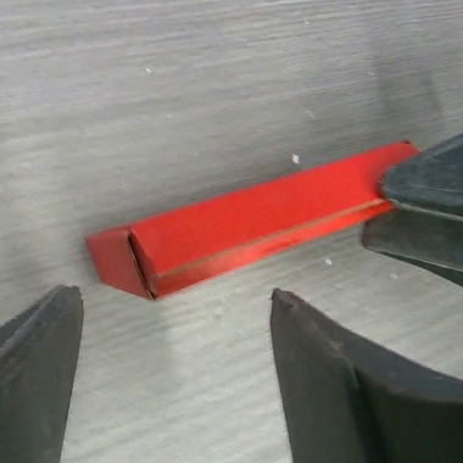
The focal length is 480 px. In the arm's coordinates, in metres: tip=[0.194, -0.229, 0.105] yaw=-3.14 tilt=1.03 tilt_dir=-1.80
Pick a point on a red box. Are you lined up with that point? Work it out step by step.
Red box: at (156, 256)
Spot straight below the gripper: (168, 302)
Offset right in the image ≈ -0.006 m
Offset up in the image ≈ 0.014 m
Image right, in the arm's axes = (cos(yaw), sin(yaw)) = (cos(-3.14), sin(-3.14)) = (-1.000, -0.002)
Image up, in the arm's axes = (-sin(yaw), cos(yaw)) = (0.002, -1.000)
Move = offset right × image right + offset up × image up = -0.006 × (-1.000, -0.002) + 0.014 × (0.002, -1.000) = (0.006, -0.014) m
Goal = tip + move = (0.194, -0.229) + (0.006, -0.014) = (0.200, -0.243) m
Length of the move = √(0.006² + (-0.014)²) = 0.015 m
Lined up (within 0.02 m)? 0.015 < 0.02, so yes
